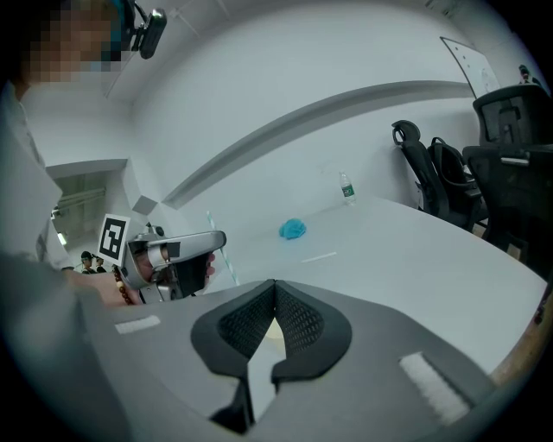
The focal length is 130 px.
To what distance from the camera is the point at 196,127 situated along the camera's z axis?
0.881 meters

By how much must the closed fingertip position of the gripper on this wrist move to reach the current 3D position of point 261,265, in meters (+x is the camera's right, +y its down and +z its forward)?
(-0.064, 0.163, 0.472)

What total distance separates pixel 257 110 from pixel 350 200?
898 mm

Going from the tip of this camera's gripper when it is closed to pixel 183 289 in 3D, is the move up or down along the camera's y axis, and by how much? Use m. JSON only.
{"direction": "down", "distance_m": 0.064}

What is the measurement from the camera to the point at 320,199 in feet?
3.356

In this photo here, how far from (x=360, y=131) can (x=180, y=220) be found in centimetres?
200.4

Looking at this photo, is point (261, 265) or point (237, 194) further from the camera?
point (237, 194)

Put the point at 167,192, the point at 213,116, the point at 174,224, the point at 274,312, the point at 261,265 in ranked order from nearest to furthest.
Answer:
the point at 274,312
the point at 261,265
the point at 213,116
the point at 167,192
the point at 174,224

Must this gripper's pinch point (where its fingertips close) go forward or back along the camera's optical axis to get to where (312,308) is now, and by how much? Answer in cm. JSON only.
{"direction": "back", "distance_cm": 4.2}

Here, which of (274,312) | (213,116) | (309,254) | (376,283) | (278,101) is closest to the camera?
(274,312)

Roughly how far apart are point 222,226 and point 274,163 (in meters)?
0.774

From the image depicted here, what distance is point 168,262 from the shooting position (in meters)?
0.136

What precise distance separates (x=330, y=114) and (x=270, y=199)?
859mm

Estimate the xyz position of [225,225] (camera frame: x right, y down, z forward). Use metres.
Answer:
(-0.497, 0.070, 1.231)

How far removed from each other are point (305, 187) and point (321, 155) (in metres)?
0.285

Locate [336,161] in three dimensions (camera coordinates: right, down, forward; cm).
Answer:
(46.9, -45.3, 92.5)

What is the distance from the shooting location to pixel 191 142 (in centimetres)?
92.7

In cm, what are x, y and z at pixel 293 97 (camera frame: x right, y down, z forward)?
(11.7, -84.9, 72.1)

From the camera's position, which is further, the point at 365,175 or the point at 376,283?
the point at 365,175

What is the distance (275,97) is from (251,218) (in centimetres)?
99.7

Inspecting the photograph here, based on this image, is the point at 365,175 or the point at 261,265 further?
the point at 365,175

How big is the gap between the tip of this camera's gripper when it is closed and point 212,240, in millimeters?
104

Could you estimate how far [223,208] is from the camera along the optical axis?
3.894 feet

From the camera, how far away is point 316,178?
0.985 m

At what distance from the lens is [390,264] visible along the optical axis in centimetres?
25.8

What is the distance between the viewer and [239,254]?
847 mm

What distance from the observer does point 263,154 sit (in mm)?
1002
